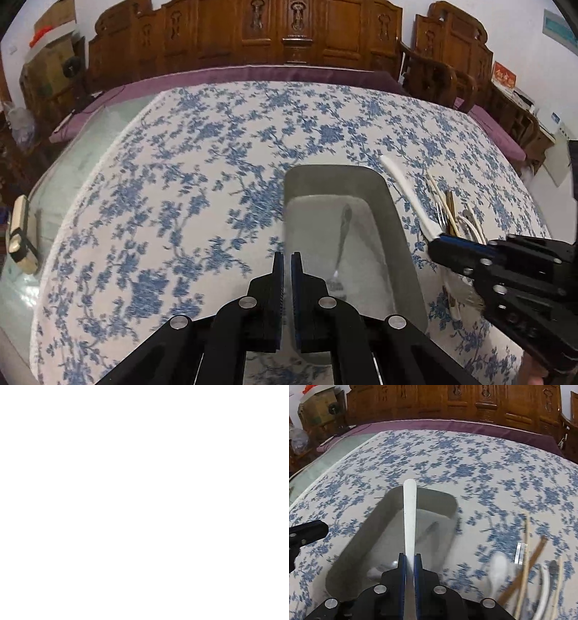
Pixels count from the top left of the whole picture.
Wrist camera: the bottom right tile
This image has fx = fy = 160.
1. For the log: distance between the white spoon at (497, 570) and the white-handled fork at (410, 521) (meters)? Roughly is fine. Just the number.
0.15
2. Tell me the distance between the camera and the spot at pixel (343, 445). Measure in meters. Roughly is fine. Just the number.
0.70
3. Estimate how far from the lens the grey metal tray at (364, 537) is. Measure in meters. Roughly is fine. Just the number.
0.22
4. depth of the white spoon at (497, 570) relative to the white-handled fork at (410, 521), how much more
Measure in meters. Roughly is fine. Just the number.
0.07
5. Tell me the distance from the viewpoint to the spot at pixel (479, 506). Measure in meters. Roughly is fine. Just the number.
0.29
